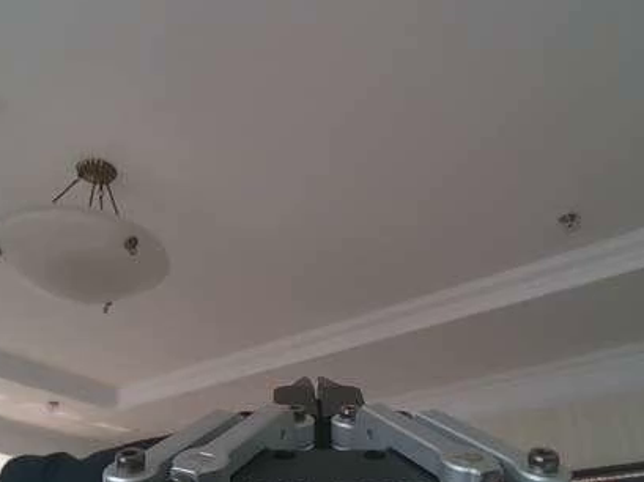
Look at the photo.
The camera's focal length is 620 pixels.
### Nearer to camera: the spot at pixel (333, 19), or the spot at pixel (333, 300)? Tell me briefly.
The closer one is the spot at pixel (333, 19).

### At what distance from the camera does the spot at pixel (27, 341) appear in meters? A rough figure will do. Tell me briefly.
Depth: 3.5 m.

### Give me the depth of the spot at pixel (134, 300). Measure in meters. A rough figure will do. Tell me briefly.
About 3.0 m.

